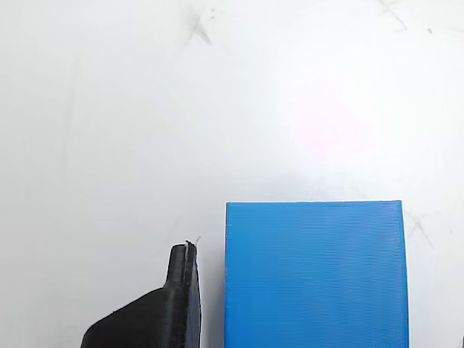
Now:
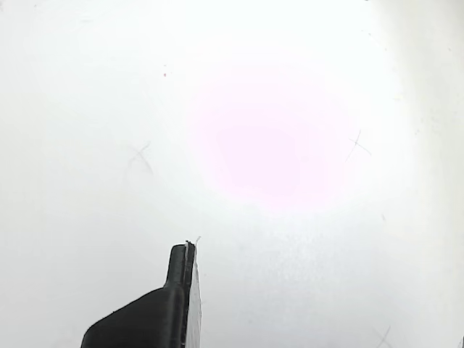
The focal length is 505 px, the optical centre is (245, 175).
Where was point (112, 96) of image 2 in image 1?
out of view
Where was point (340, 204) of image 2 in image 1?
out of view
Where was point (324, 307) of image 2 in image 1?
out of view
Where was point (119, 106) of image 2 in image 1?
out of view
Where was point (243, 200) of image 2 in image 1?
out of view
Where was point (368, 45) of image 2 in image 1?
out of view
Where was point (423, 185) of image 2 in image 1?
out of view
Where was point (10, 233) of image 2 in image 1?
out of view
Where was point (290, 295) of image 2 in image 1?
out of view
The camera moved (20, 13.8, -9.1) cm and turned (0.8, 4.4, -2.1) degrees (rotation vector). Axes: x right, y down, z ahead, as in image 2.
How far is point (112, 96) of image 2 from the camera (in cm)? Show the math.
Same point in image 1: out of view, so can't triangulate
Depth by eye ≈ 27.8 cm
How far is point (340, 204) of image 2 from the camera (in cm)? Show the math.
Same point in image 1: out of view, so can't triangulate
Depth by eye ≈ 26.3 cm
